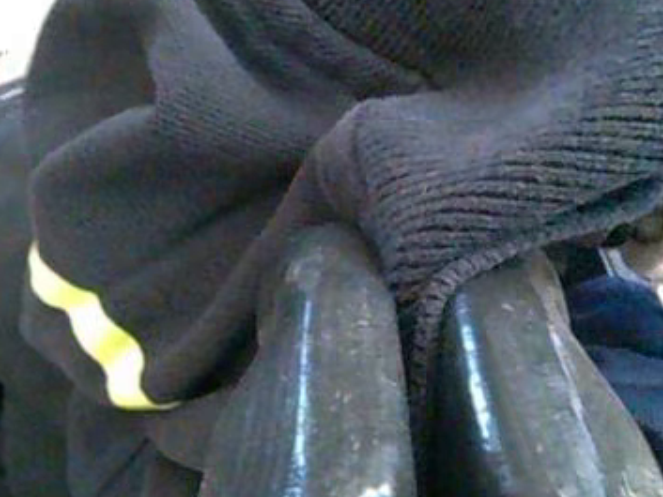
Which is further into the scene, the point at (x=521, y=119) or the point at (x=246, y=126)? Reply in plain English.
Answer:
The point at (x=246, y=126), it's more distant.
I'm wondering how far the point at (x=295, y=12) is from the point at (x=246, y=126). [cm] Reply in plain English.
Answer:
Roughly 1.7 centimeters.
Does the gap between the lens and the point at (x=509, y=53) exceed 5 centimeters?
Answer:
yep
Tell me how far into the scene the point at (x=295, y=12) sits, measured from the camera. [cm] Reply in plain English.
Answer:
Looks like 10.5 centimeters.
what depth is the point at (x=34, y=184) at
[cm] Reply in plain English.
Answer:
Roughly 12.7 centimeters from the viewpoint.
